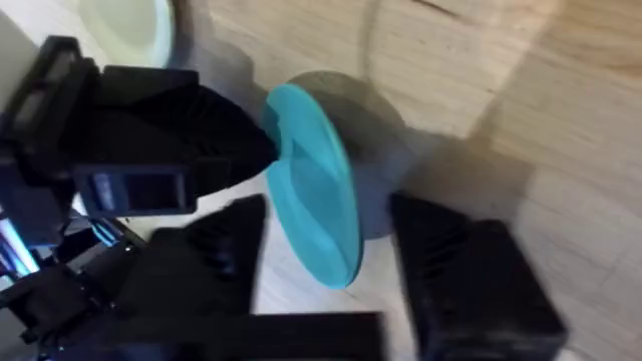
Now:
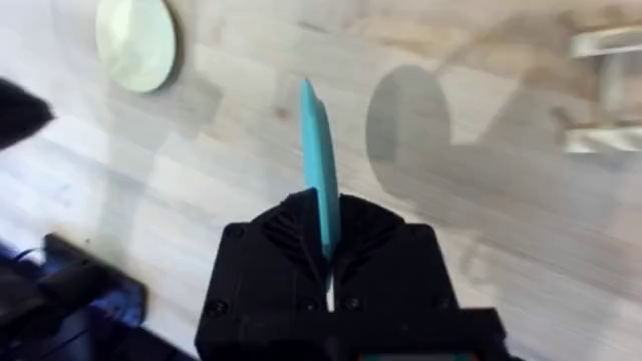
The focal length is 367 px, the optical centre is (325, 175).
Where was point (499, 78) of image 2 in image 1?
out of view
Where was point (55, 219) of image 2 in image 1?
hidden
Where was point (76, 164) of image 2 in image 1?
hidden
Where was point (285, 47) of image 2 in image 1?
[367, 36]
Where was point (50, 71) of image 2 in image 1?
[32, 21]
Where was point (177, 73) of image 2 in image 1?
[184, 52]
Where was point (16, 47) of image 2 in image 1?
out of view
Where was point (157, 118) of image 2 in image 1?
hidden
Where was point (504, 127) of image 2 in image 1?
out of view
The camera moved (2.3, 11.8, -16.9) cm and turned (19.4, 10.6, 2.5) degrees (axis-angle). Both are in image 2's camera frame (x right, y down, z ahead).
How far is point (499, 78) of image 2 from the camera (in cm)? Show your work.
Match in image 1: out of view, so can't triangulate
Depth by eye ≈ 28.9 cm
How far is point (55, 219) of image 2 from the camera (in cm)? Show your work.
Match in image 1: hidden, so can't triangulate
Depth by eye ≈ 55.4 cm
